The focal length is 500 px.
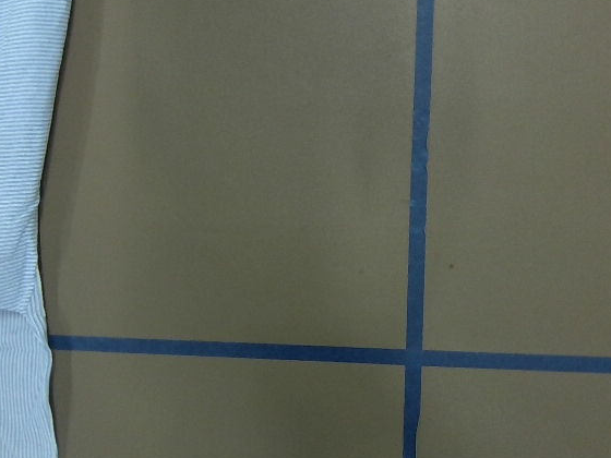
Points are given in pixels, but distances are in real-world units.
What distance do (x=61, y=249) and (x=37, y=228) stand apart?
0.064 ft

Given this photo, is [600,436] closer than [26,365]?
Yes

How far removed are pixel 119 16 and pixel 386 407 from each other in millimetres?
297

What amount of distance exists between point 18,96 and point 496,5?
0.29 m

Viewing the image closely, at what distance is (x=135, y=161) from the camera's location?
1.053 ft

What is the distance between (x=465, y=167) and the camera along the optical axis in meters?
0.30

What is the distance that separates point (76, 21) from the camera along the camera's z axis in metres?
0.32

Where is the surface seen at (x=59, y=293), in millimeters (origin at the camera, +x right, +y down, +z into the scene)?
(-160, 42, 328)

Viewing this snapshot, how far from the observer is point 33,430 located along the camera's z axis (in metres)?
0.33

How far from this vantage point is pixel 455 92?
0.30 meters

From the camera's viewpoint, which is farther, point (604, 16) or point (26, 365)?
point (26, 365)

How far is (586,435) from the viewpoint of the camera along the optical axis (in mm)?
302

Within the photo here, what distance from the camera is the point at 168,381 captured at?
12.73 inches

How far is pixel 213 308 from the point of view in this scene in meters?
0.32

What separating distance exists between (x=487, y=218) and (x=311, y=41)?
152 millimetres

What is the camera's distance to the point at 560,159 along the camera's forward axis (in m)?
0.30

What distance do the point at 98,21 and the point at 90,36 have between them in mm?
11

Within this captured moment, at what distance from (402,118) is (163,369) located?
0.22m

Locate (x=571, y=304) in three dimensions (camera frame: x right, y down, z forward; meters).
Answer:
(0.158, 0.045, 0.301)

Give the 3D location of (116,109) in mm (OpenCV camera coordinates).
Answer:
(-121, -76, 321)

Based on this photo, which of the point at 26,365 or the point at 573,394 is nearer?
the point at 573,394
